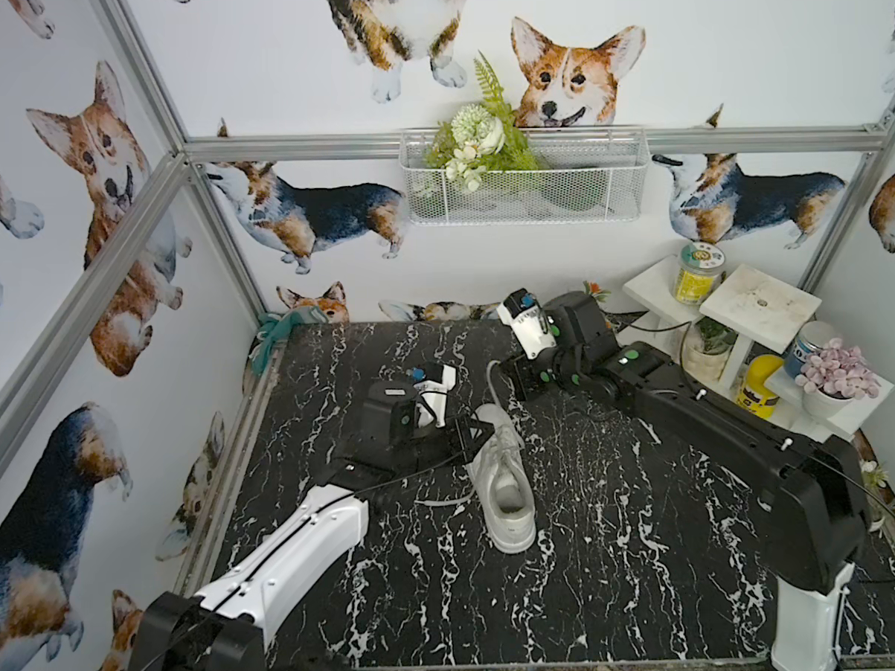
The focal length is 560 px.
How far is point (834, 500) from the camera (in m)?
0.54
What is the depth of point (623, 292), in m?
1.08
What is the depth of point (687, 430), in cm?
58.6
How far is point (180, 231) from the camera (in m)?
0.94
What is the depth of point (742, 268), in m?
1.01
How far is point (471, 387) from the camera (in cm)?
112.4
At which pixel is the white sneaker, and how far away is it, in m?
(501, 470), 0.899 m
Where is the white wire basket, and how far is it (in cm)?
(609, 178), 87.0 cm
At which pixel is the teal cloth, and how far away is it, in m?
(274, 326), 1.207 m
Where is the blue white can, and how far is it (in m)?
(812, 337), 0.872 m
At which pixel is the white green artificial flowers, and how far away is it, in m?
(482, 136), 0.790 m
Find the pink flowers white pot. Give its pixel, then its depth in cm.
(838, 373), 80.4 cm
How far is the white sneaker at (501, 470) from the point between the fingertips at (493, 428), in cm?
10.6
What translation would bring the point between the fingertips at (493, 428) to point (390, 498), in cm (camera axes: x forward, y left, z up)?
-18.9, 11.3, -6.0
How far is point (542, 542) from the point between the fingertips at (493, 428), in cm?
23.1
